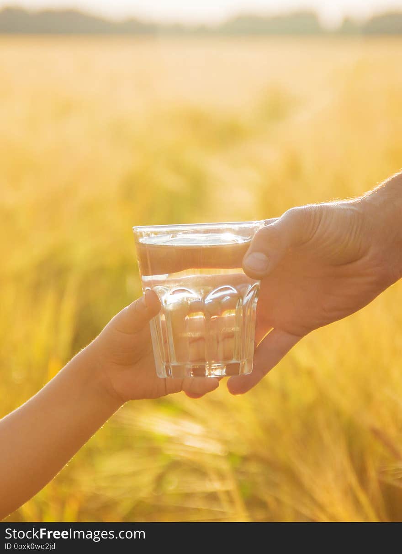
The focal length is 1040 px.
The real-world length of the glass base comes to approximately 0.062 m.
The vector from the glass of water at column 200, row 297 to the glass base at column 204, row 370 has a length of 0.048 m.
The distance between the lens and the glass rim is 0.627 m.
